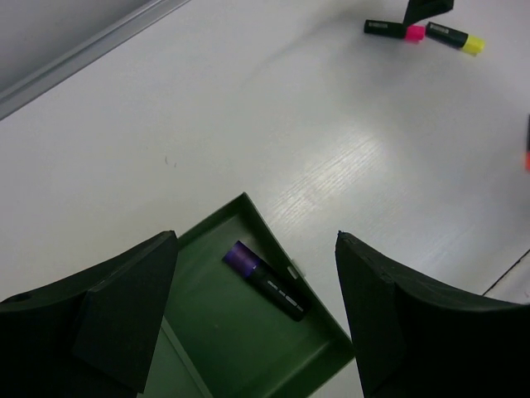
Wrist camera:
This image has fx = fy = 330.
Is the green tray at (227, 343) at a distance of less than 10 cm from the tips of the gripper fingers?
No.
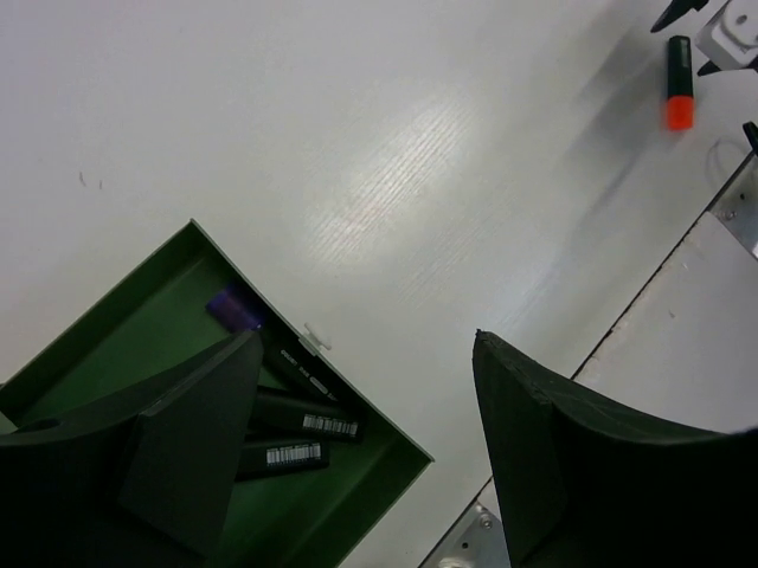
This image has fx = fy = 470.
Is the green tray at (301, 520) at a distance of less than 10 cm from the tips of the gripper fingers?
No.
